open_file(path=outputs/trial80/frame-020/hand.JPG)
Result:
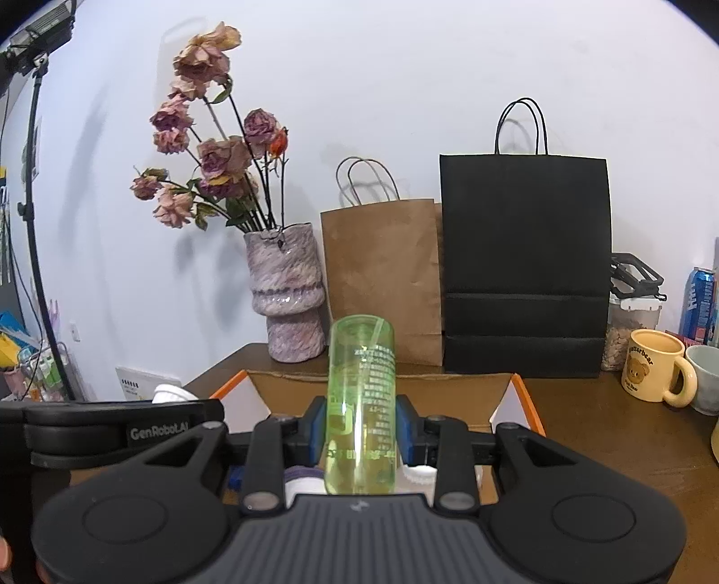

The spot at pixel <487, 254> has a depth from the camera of 0.444 m.
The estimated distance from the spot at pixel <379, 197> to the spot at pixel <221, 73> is 0.352 m.
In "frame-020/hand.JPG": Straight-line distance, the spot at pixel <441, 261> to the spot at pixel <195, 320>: 0.653 m.
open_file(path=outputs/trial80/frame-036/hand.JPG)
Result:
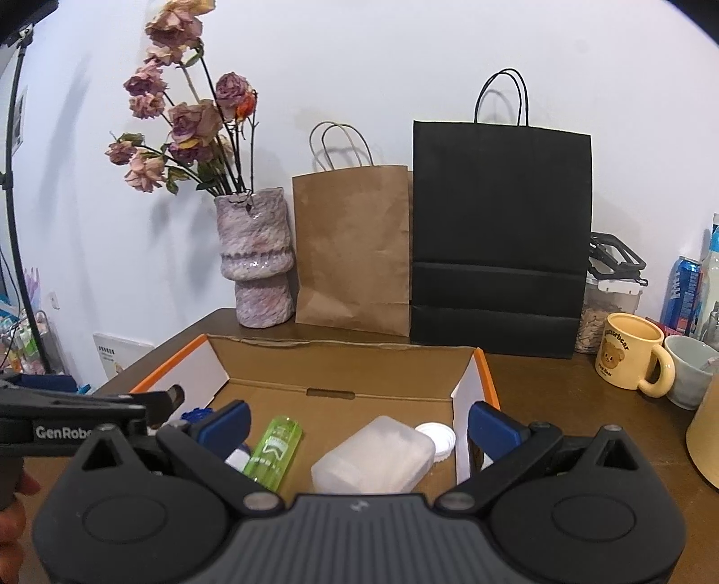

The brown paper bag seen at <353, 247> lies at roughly 0.529 m from the camera.
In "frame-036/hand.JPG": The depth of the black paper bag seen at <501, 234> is 0.415 m.
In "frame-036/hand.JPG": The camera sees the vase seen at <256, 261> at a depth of 0.533 m.
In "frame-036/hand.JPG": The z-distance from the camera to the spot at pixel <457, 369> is 0.353 m.
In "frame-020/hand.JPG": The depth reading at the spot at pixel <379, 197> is 0.574 m.
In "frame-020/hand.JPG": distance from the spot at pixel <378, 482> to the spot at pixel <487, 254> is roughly 0.405 m
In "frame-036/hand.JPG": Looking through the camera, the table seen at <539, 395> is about 0.369 m away.
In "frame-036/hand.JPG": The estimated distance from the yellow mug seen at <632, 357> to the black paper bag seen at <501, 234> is 0.250 m.
